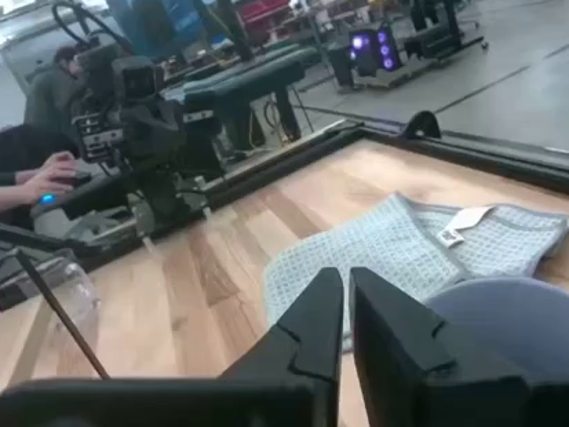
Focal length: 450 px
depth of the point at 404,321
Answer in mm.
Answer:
75 mm or so.
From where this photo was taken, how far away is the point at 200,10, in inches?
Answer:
Close to 35.9 in.
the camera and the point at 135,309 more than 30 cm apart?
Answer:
Yep
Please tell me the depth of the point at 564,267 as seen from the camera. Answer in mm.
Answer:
That's 342 mm.
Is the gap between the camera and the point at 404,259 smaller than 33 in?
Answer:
Yep
